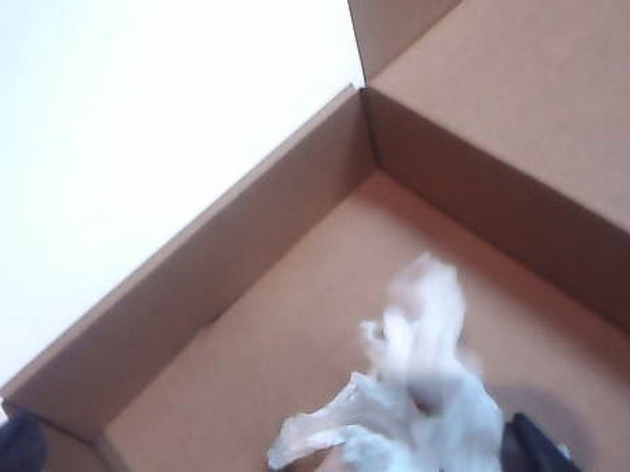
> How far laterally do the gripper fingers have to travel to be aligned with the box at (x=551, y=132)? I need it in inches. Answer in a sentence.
The left/right displacement of the box relative to the tool tip is 3.5 inches to the right.
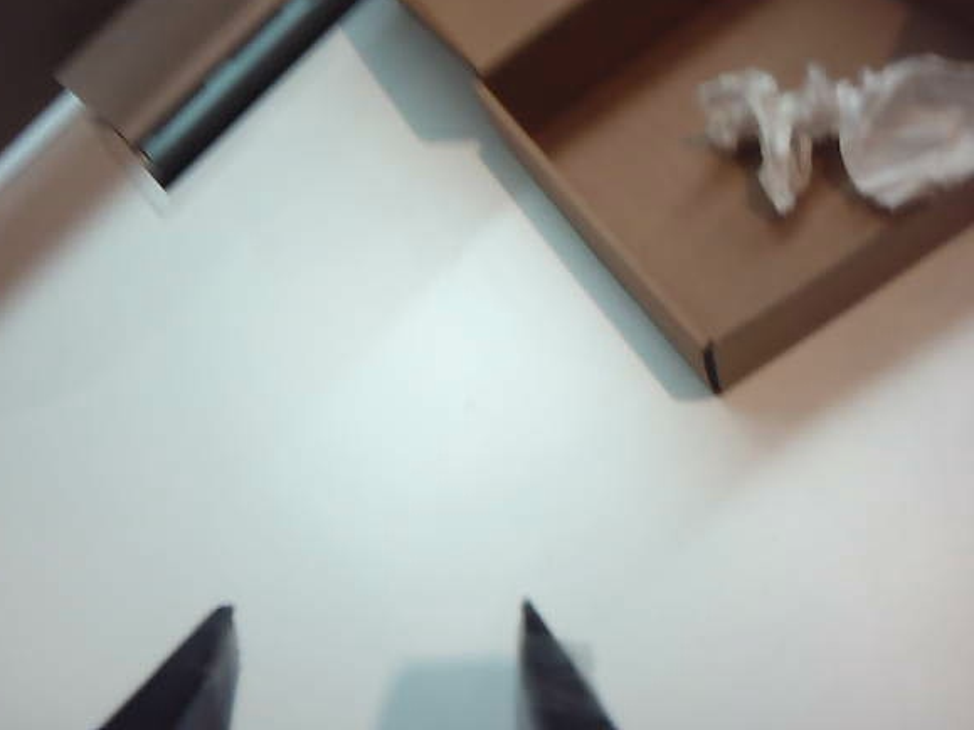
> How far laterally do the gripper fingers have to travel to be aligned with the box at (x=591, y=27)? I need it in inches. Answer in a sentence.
The left/right displacement of the box at (x=591, y=27) relative to the tool tip is 3.1 inches to the right.
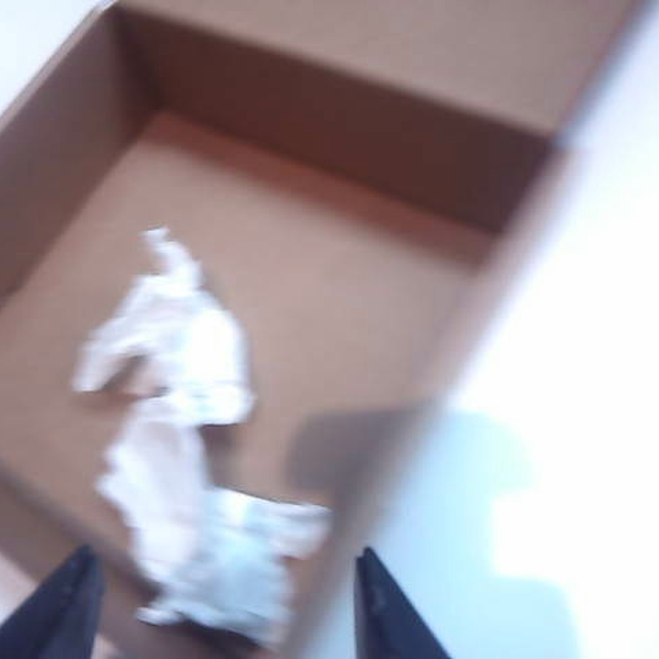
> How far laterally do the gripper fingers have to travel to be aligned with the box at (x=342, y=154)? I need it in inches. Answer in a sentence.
The left/right displacement of the box relative to the tool tip is 1.1 inches to the right.
